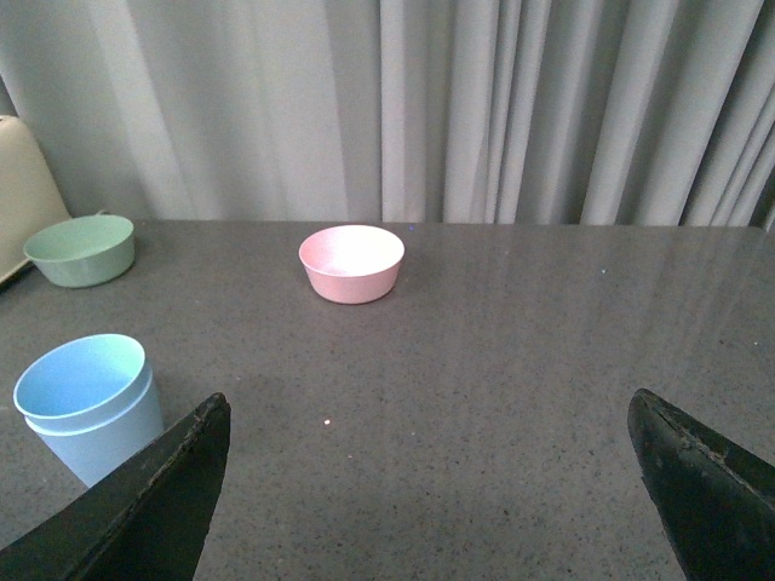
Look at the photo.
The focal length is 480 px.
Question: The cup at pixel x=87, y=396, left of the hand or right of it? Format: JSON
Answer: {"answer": "left"}

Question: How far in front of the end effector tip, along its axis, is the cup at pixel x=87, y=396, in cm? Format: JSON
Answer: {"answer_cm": 19.2}

